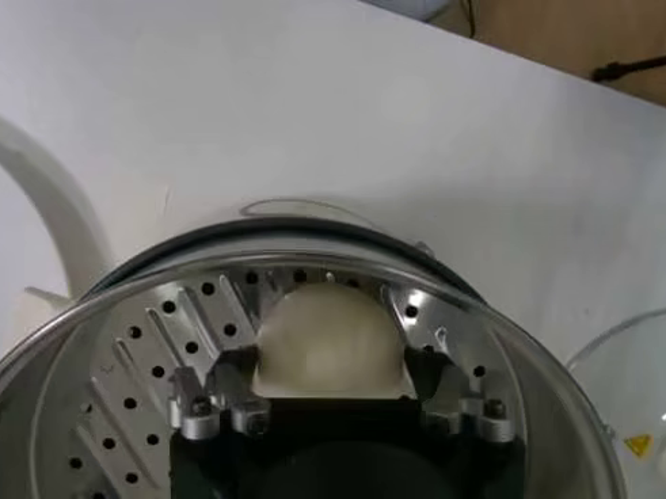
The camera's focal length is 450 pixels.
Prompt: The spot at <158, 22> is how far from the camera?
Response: 33.1 centimetres.

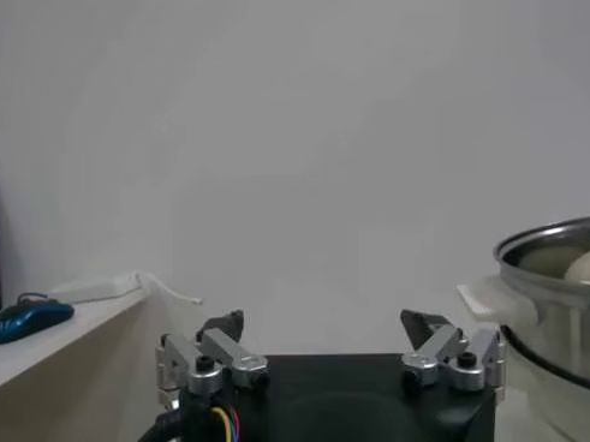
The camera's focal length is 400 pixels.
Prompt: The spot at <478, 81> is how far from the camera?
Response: 61.1 centimetres.

